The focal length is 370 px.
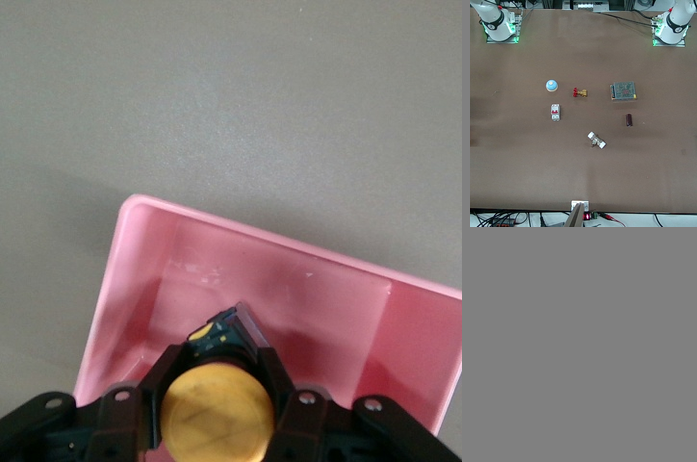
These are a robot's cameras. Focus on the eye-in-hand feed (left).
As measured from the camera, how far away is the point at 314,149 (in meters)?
0.204

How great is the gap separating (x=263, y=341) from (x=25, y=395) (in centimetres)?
15.7

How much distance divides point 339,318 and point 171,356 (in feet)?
0.346

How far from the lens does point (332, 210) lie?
206 mm

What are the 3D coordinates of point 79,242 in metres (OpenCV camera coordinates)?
(-0.087, 0.006, 0.218)

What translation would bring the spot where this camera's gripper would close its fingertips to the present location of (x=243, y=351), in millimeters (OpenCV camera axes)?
(8, -10, -7)

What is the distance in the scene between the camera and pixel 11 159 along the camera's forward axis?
217 millimetres

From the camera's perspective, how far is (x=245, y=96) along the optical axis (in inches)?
8.03

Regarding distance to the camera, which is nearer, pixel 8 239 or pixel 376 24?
pixel 376 24

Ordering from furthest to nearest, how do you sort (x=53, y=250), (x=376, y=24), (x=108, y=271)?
(x=53, y=250) → (x=376, y=24) → (x=108, y=271)

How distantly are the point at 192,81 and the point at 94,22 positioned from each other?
63 millimetres

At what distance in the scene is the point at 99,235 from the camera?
0.217m

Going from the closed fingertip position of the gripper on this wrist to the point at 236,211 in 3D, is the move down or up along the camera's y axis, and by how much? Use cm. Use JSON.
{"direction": "up", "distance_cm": 7.2}

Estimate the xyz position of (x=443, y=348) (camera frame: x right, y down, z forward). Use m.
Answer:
(0.088, 0.049, 0.149)

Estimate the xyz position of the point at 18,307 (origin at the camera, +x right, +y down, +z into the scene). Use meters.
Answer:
(-0.125, 0.045, 0.225)

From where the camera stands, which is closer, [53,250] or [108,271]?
[108,271]

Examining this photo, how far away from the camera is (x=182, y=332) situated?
0.713ft

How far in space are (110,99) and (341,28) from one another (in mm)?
132

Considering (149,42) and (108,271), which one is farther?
(149,42)

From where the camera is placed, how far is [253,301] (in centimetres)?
21.3

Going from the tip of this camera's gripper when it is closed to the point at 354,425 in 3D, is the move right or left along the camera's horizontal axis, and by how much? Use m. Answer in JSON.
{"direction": "right", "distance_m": 0.038}

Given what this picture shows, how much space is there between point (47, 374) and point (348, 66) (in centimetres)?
24.8

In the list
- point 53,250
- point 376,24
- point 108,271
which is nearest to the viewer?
point 108,271

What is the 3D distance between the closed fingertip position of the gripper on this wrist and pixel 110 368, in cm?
5.4

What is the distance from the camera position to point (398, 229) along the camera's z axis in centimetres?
20.5

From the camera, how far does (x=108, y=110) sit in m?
0.210
